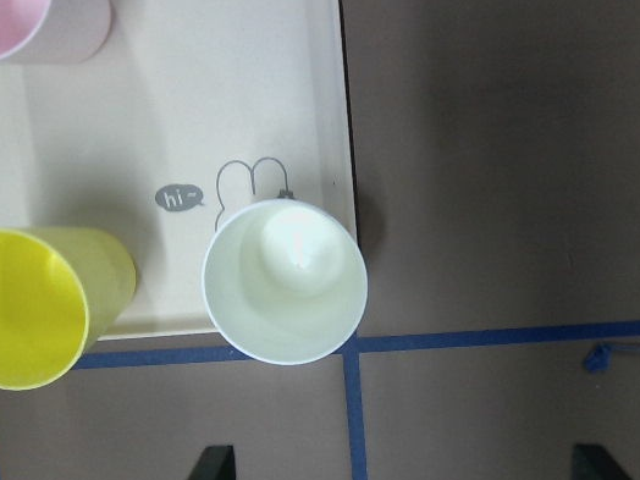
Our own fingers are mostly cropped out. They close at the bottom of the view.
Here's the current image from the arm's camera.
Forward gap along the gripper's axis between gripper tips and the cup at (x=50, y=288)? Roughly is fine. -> 0.16 m
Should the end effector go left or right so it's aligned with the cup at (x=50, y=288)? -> left
